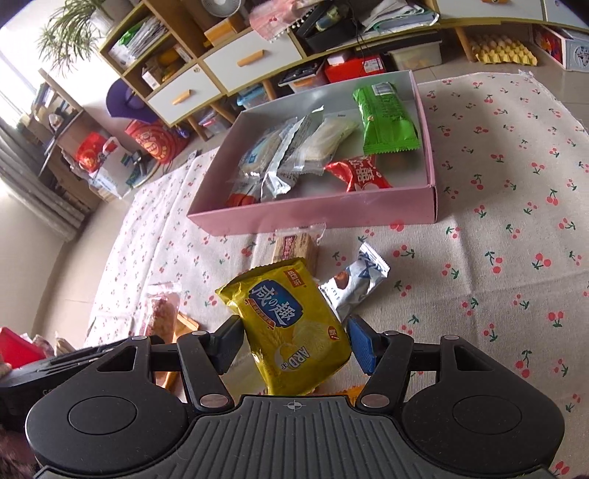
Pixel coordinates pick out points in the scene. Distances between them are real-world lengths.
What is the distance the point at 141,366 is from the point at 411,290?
17.9 centimetres

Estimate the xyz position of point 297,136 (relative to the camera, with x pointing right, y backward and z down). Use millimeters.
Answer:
(3, -293, -134)

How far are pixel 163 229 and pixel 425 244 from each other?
0.374m

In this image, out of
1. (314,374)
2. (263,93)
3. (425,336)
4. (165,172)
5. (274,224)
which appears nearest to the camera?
(314,374)

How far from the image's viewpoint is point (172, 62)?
99.4cm

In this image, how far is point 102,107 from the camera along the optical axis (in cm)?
132.5

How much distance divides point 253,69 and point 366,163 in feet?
3.218

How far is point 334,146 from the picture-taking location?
26.4cm

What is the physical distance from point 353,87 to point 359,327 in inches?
12.02

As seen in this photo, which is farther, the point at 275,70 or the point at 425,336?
the point at 275,70

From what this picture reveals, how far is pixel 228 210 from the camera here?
25.8 cm

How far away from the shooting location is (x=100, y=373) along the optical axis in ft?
0.185

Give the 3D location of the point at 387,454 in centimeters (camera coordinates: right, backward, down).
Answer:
(1.7, -3.9, 3.7)

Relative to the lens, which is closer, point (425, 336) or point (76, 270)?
point (425, 336)

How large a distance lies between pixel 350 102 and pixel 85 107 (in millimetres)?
2022

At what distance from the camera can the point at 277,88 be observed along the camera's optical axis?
105.3 cm

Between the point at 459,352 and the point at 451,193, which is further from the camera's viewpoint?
the point at 451,193

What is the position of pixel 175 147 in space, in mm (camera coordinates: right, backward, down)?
(-696, -1397, -612)

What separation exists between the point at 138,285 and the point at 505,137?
1.674 ft

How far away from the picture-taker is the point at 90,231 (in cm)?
181.6

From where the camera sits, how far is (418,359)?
79mm

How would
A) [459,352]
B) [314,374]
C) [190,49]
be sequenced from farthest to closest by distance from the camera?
[190,49] → [314,374] → [459,352]

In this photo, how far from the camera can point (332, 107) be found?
0.331 metres
